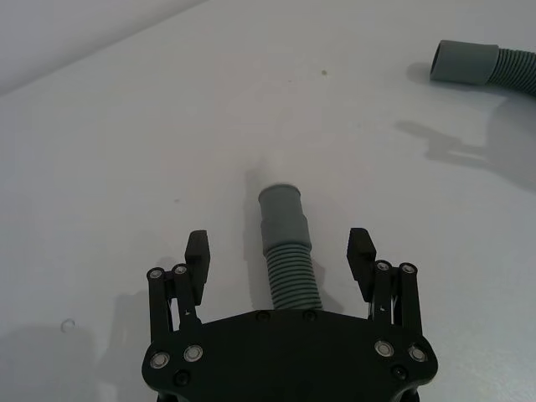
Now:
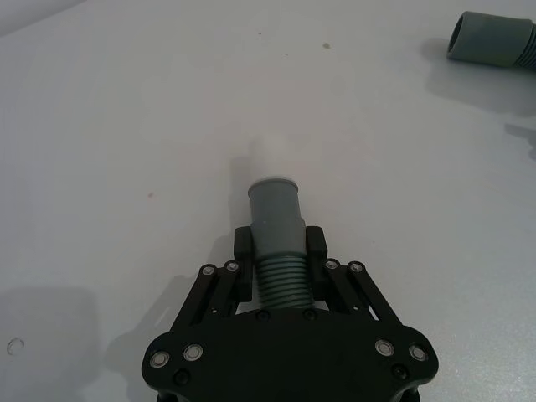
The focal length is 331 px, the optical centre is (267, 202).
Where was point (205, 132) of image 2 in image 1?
[222, 153]
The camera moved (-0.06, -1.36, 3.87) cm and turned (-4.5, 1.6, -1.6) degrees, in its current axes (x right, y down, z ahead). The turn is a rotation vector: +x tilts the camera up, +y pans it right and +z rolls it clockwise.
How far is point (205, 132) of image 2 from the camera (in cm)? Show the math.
Match in image 1: (222, 153)
Lens distortion: small
Corrected for the turn = (222, 153) rotated by (4.5, -1.6, 1.6) degrees = (214, 124)
Shift in x = 214 − 205 = 9 px, too small to triangulate
Estimated depth ≈ 19.9 cm
